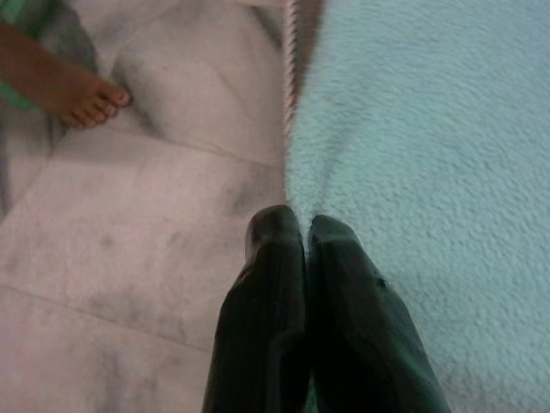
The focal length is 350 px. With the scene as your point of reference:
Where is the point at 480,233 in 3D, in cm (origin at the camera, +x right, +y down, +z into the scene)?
(6.2, 0.9, 10.5)

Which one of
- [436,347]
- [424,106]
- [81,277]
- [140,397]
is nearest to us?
[436,347]

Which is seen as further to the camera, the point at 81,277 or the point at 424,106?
the point at 81,277

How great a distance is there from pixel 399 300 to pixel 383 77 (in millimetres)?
70

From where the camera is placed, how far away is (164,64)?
2.097ft

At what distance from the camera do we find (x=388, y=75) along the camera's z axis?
0.349 ft

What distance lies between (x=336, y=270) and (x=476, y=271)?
0.06 m

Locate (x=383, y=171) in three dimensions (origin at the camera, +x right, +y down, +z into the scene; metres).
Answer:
(0.031, -0.010, 0.101)

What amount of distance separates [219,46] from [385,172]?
622mm

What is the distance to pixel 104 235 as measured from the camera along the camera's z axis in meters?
0.57

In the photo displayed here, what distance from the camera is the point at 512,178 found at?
0.333ft

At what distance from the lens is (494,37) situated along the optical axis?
0.372 ft

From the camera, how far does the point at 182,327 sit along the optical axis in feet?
1.70

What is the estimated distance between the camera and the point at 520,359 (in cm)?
8.3

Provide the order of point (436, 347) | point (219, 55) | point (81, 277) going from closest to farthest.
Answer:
point (436, 347), point (81, 277), point (219, 55)

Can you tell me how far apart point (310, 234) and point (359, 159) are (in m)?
0.03

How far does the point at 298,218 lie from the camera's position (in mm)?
83

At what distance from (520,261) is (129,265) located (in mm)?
557

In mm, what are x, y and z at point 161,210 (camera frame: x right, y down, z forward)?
(-195, 9, 571)

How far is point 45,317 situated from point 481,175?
63.7cm

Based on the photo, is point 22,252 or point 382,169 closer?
point 382,169

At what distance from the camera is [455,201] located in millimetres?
108

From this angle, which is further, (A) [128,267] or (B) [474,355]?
(A) [128,267]
